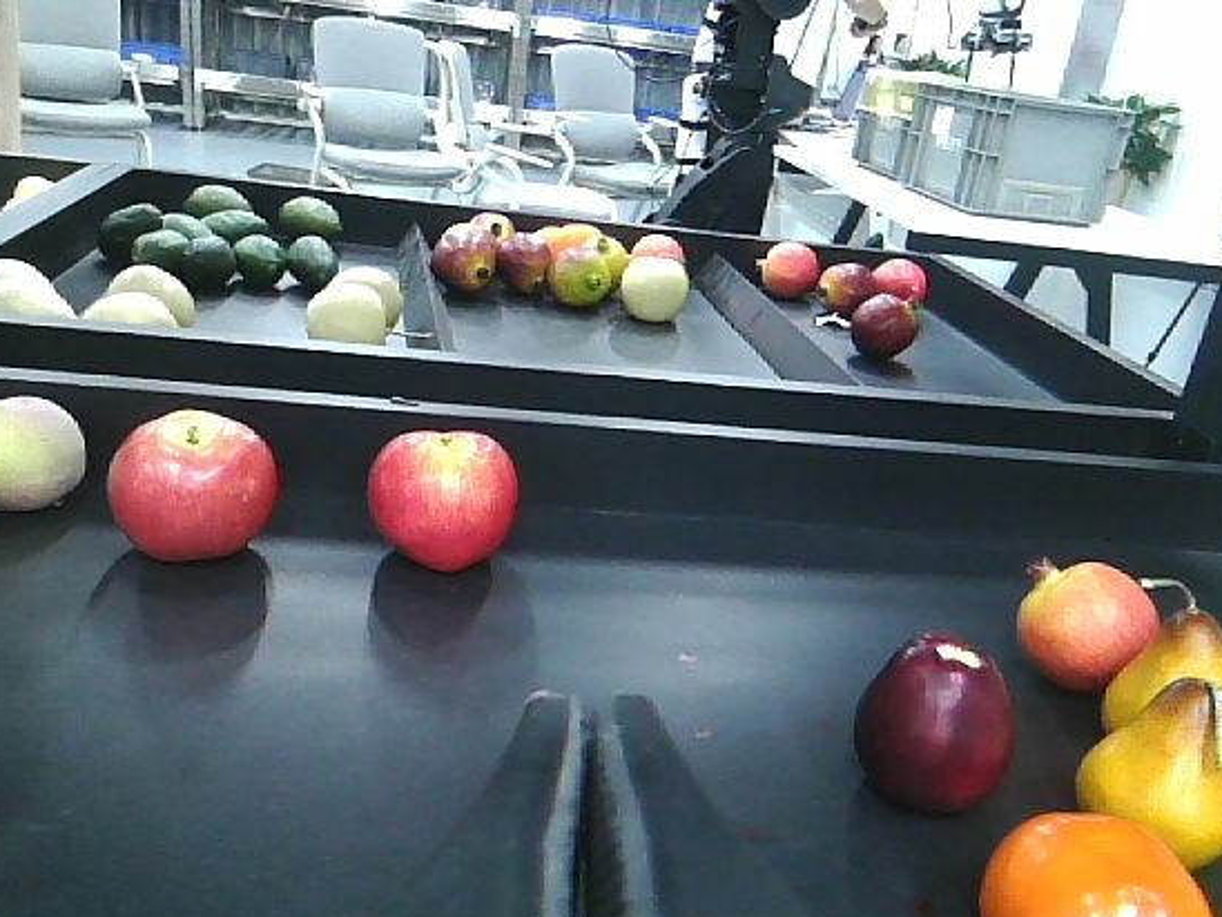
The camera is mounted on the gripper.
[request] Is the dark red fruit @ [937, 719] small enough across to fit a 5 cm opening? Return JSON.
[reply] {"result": false}
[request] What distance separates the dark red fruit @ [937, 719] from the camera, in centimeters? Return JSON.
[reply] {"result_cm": 53.4}
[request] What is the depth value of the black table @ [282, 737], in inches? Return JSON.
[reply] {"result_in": 21.9}
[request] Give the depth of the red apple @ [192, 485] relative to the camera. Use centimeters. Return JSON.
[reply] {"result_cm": 66.1}
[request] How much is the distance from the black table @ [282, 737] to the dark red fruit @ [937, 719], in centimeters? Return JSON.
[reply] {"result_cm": 32.3}
